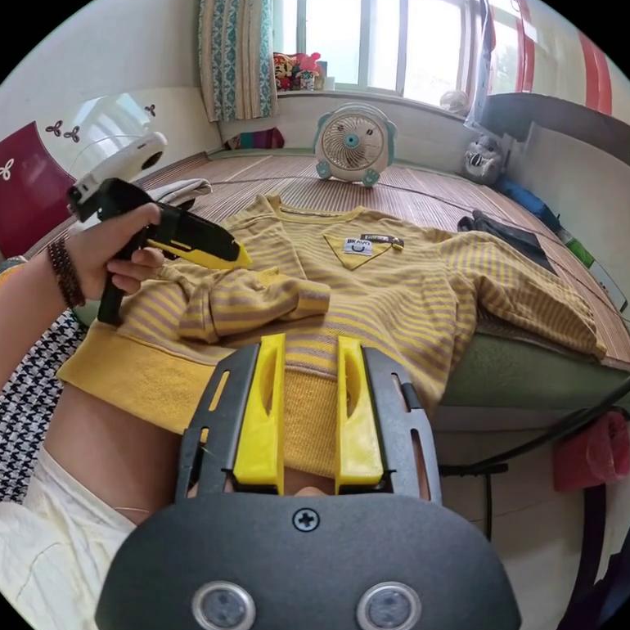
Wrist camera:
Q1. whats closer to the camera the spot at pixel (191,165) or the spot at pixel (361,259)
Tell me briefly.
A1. Should be the spot at pixel (361,259).

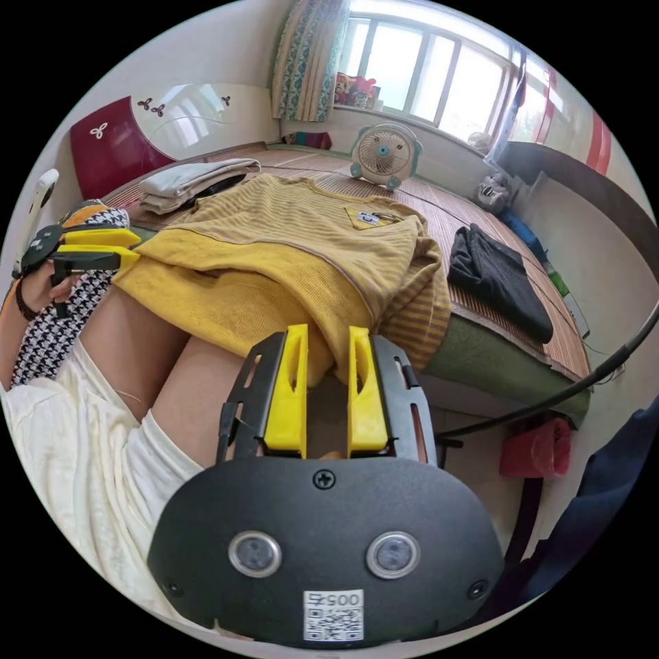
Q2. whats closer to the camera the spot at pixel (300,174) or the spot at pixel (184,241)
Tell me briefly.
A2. Should be the spot at pixel (184,241).

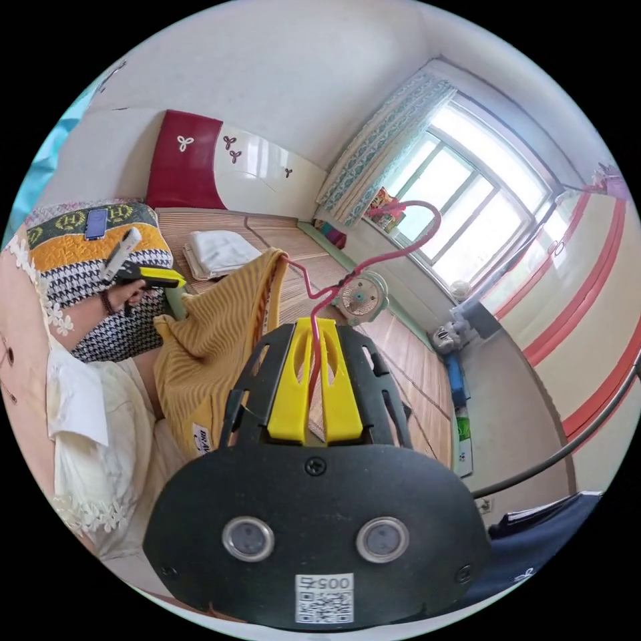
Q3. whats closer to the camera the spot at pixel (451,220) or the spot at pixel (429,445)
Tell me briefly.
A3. Should be the spot at pixel (429,445).

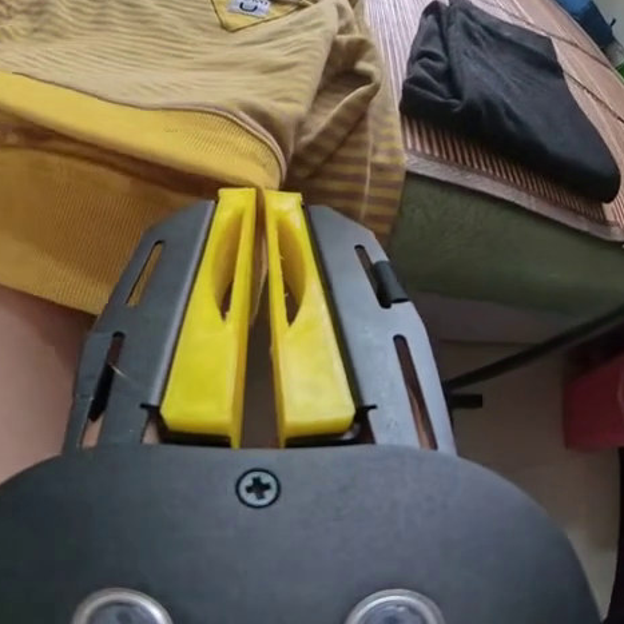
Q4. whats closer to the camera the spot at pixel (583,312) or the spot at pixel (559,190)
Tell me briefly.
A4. Should be the spot at pixel (559,190).

